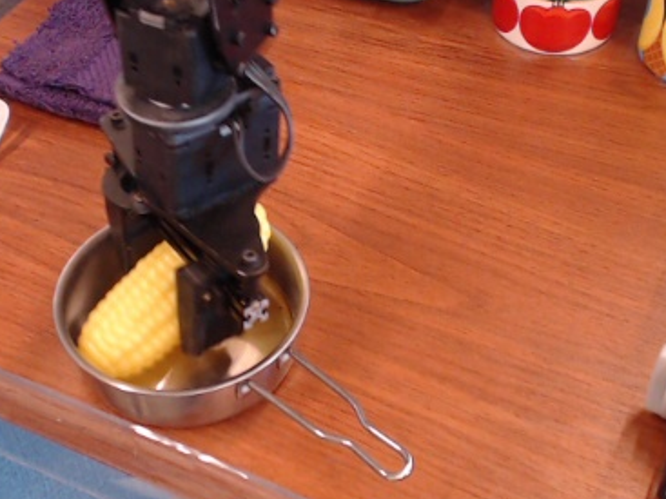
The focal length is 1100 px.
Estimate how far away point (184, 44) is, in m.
0.341
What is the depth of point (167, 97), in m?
0.359
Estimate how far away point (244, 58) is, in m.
0.360
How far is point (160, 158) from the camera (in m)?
0.376
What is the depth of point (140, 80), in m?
0.360
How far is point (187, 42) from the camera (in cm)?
34.0
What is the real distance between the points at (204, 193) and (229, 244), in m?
0.022
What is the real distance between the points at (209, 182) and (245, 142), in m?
0.019
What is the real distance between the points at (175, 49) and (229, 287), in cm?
9.0
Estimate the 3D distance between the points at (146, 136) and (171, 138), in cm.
1.8
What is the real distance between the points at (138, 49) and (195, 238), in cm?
7.0
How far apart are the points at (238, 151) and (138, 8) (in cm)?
6.8
